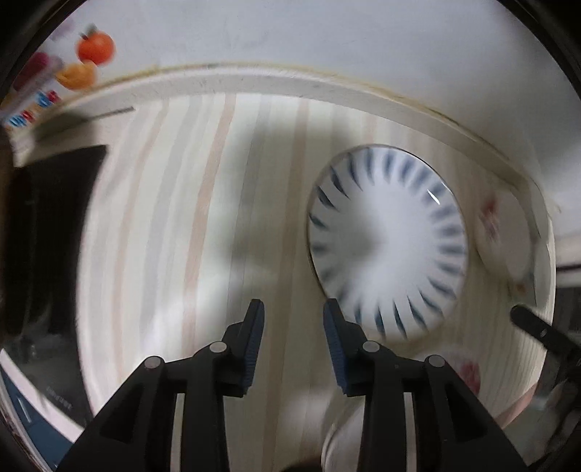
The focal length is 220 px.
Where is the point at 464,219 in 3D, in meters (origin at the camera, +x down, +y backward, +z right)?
(-0.035, -0.231, 0.230)

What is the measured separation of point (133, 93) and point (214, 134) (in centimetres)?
16.3

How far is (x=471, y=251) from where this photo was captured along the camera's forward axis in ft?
0.743

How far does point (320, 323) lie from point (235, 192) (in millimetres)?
145

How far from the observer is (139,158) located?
196mm

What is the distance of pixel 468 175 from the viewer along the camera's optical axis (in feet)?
0.802

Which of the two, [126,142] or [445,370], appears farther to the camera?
[126,142]

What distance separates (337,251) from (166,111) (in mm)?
264

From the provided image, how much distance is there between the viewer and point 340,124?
0.225m

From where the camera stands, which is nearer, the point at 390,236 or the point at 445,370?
the point at 445,370

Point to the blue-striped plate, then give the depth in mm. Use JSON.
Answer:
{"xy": [387, 247], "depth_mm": 211}

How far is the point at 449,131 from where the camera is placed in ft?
0.745

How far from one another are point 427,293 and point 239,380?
0.221 metres

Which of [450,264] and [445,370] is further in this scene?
[450,264]

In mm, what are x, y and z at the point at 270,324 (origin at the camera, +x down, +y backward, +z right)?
(69, -189, -19)

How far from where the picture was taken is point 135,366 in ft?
0.542

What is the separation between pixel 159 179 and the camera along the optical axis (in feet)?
0.642

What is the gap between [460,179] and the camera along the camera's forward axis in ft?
0.787
